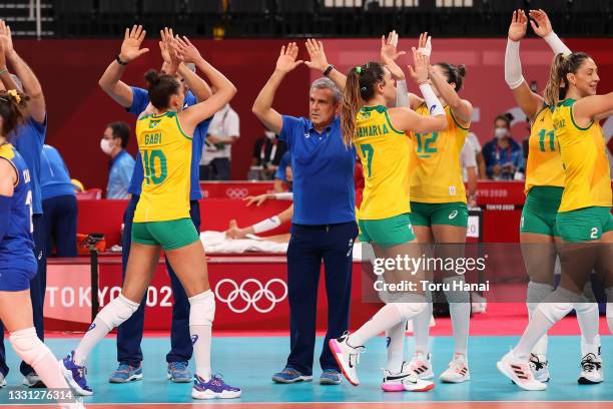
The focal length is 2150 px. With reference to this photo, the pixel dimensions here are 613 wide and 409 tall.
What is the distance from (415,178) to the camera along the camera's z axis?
14.3m

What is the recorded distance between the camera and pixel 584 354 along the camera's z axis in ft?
45.7

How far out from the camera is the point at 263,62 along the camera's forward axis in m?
33.5

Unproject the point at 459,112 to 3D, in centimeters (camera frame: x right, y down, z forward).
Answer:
(100, -60, 1412)

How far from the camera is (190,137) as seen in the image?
13.0 m

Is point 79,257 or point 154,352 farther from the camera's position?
point 79,257

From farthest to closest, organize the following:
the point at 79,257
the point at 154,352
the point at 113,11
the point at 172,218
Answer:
the point at 113,11
the point at 79,257
the point at 154,352
the point at 172,218

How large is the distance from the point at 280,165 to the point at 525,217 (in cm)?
1012

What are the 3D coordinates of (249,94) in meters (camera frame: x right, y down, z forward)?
(-0.90, -1.74, 34.12)

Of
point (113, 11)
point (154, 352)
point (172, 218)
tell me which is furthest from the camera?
point (113, 11)

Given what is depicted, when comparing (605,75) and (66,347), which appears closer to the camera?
(66,347)

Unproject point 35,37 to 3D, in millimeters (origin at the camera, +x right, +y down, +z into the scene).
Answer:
(-4152, -2556, 32906)

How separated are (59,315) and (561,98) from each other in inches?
269

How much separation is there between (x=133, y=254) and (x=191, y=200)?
1.38 metres

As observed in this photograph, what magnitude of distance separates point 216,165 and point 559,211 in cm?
1766

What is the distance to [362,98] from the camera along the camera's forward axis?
13.4 m

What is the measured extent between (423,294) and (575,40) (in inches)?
796

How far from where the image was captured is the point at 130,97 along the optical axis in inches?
561

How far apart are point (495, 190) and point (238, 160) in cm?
745

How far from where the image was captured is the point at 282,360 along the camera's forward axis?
16.1 m

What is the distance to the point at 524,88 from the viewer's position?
46.0 feet

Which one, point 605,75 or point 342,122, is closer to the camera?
point 342,122

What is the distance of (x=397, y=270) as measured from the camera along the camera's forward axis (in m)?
13.0
